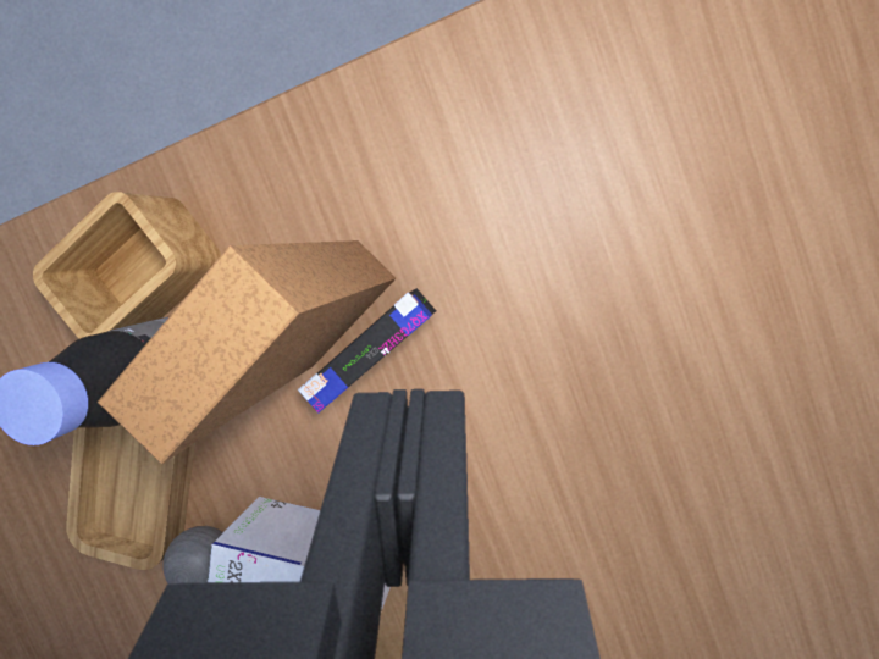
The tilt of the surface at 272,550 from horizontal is 90 deg.
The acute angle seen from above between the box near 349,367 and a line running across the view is 41 deg.
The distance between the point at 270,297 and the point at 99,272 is 9 inches.
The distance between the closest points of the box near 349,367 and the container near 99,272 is 3 inches.
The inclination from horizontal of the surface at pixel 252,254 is 90 deg.
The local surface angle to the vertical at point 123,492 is 90 deg.
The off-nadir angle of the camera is 12 deg.
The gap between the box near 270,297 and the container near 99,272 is 2 inches.
